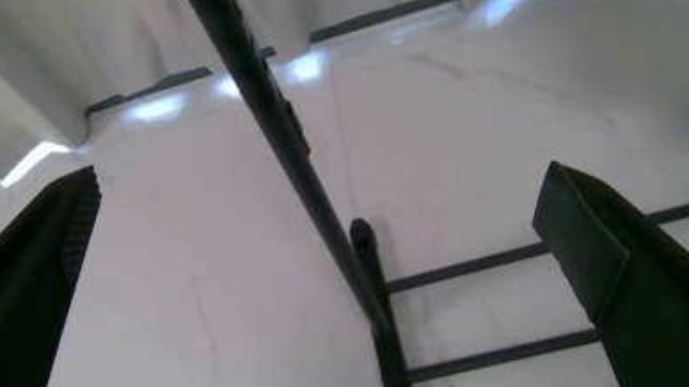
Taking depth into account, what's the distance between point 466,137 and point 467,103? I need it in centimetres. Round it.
That's roughly 8 centimetres.

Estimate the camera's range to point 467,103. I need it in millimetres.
1102 millimetres, roughly.

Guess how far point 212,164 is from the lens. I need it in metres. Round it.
Around 1.18 metres.

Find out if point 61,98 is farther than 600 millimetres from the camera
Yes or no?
yes

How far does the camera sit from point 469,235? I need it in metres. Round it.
Point 469,235 sits about 0.96 metres away.

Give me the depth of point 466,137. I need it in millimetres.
Depth: 1061 millimetres.

